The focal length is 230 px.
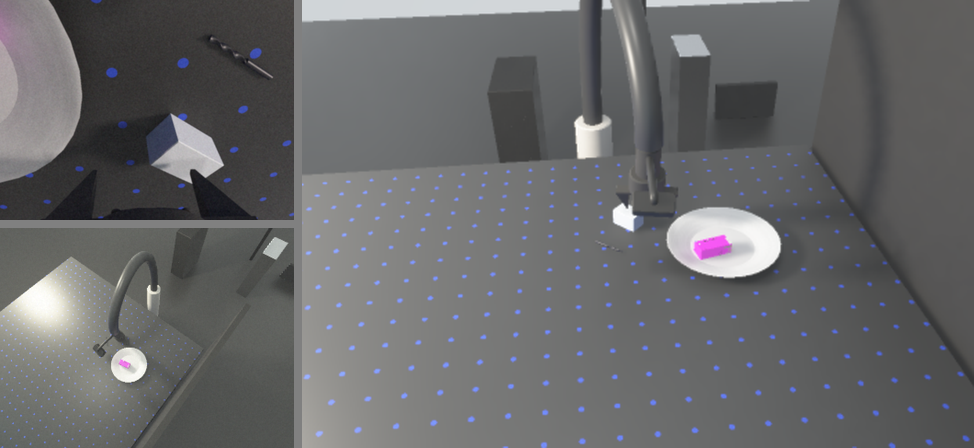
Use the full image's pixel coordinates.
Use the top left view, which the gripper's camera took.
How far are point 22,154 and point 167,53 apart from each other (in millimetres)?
137

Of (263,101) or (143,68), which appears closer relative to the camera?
(143,68)

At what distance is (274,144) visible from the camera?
8.69 inches

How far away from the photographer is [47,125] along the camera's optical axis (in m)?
0.161

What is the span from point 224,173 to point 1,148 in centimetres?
21.1

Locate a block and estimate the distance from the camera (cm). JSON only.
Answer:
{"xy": [182, 149], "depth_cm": 16.5}

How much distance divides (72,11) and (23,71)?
50 millimetres

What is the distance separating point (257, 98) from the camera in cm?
18.4

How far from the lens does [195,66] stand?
0.523 feet

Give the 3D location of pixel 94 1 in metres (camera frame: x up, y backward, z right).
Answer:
(0.061, -0.126, -0.030)

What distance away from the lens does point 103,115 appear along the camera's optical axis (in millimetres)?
178

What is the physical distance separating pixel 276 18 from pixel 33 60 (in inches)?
5.94

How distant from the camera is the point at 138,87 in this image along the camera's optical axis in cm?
16.5

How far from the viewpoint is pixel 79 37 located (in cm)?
13.8

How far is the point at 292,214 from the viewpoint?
1.038 feet

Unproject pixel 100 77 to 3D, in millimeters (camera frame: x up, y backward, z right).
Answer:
(22, -157, -33)
